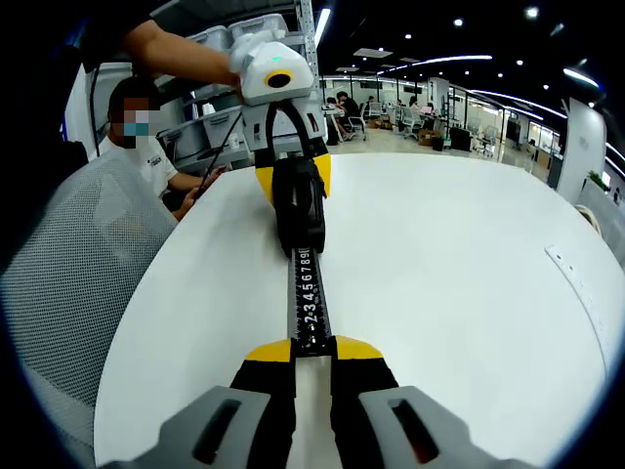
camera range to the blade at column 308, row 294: 14.4 centimetres
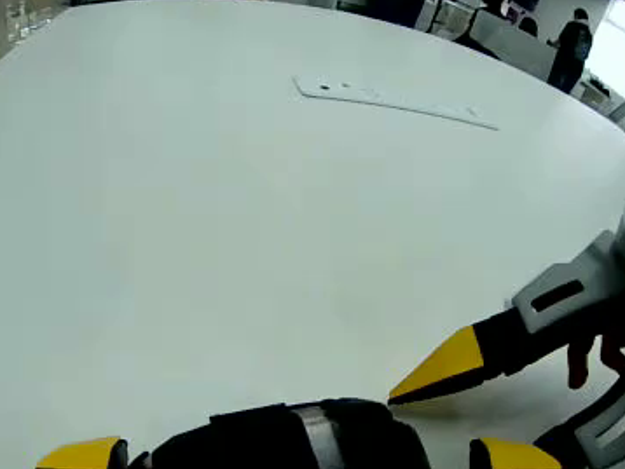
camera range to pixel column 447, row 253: 25.4 centimetres
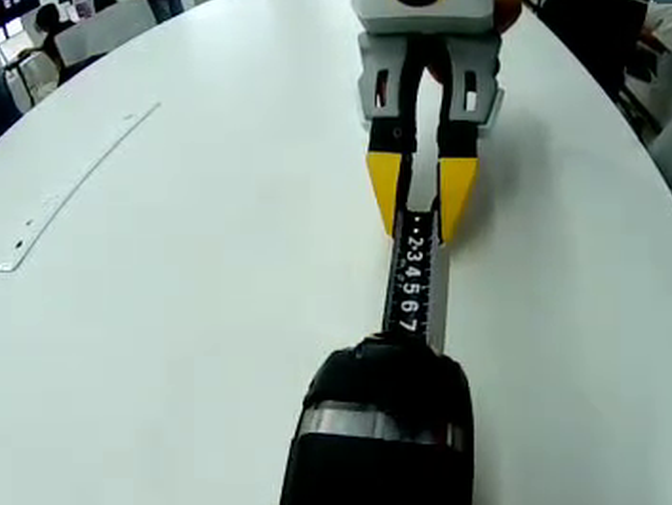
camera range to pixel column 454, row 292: 21.0 centimetres
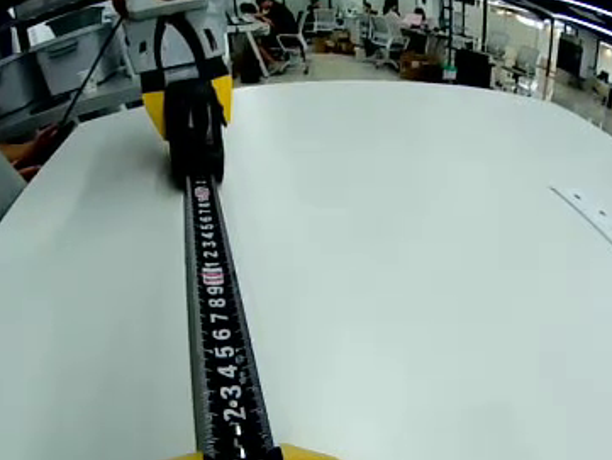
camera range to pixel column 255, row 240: 23.0 centimetres
